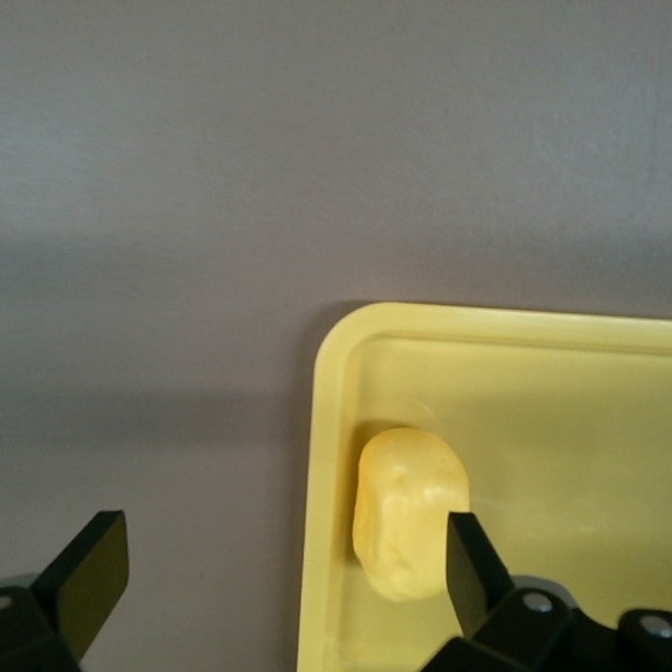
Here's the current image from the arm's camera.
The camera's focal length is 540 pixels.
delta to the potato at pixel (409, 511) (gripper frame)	right by 5.3 cm / down by 2.9 cm / forward by 9.7 cm
